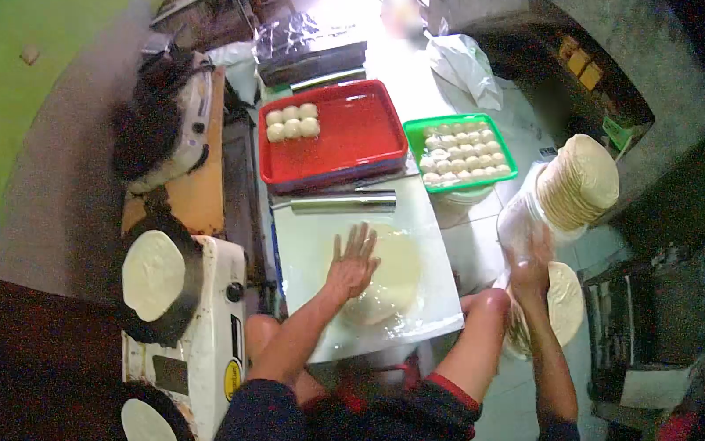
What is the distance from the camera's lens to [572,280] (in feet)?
1.80

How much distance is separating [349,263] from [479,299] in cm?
32.5

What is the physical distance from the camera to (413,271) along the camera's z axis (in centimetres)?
59.5

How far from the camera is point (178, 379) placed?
465 millimetres

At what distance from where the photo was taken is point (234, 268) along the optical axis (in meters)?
0.61

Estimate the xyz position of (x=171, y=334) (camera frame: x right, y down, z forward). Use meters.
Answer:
(-0.434, 0.274, 0.503)

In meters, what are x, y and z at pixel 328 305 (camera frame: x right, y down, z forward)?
(-0.042, 0.157, 0.482)

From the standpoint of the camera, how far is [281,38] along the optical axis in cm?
74.6

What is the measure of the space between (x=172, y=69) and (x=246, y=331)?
3.499 ft

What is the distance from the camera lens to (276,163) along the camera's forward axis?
685mm

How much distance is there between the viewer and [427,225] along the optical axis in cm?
62.9

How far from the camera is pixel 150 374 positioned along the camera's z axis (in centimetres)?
46.3

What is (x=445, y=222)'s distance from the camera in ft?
3.70

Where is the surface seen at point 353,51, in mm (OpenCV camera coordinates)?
(17, -556, 763)

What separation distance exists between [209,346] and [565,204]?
1.03 m
